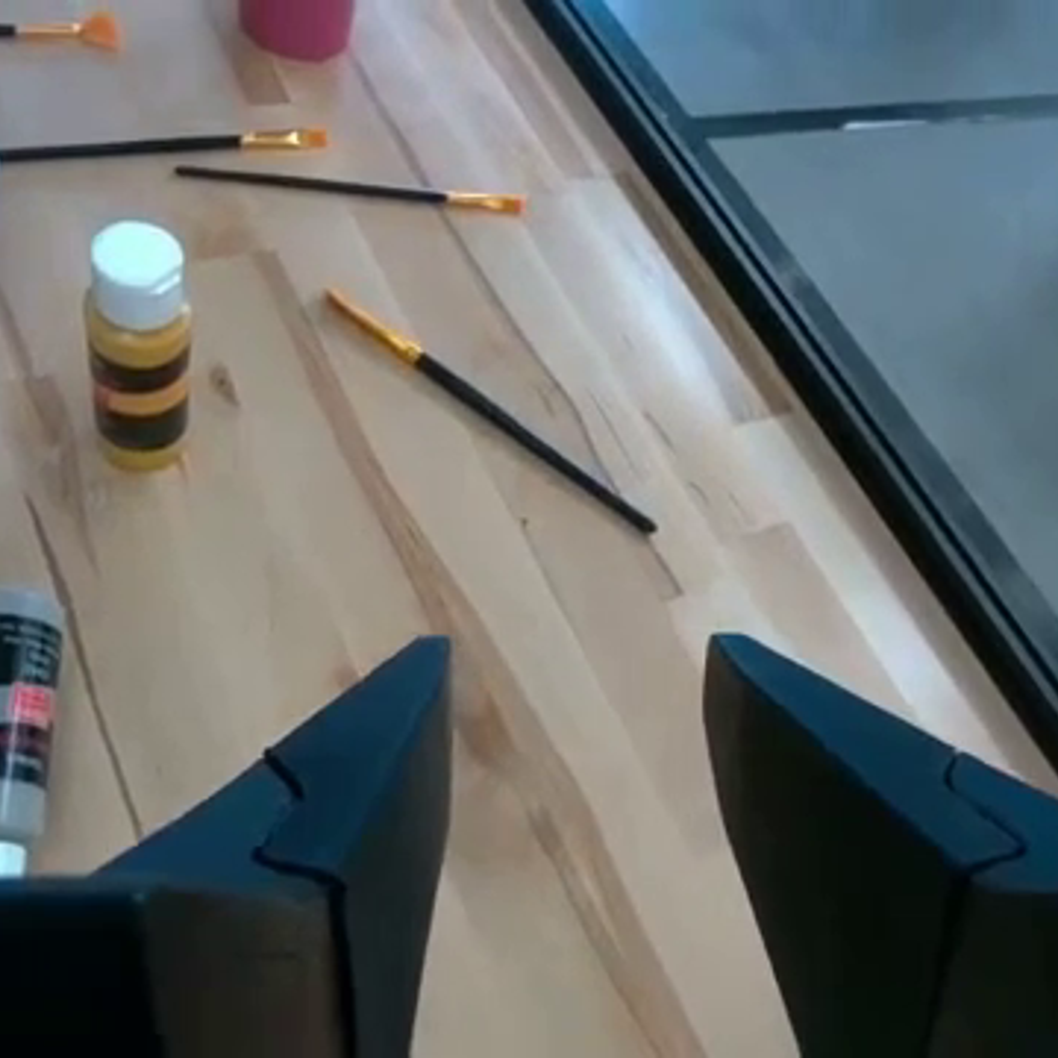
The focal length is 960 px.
Sweeping a sheet leftward across the whole view, which ends up covered first: the dark-handled paintbrush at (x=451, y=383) or the yellow bottle at (x=139, y=321)?
Options: the dark-handled paintbrush | the yellow bottle
=> the dark-handled paintbrush
Knock the dark-handled paintbrush into the yellow bottle at (x=139, y=321): which way does the yellow bottle at (x=139, y=321) go on camera, right or left?
Options: right | left
=> left
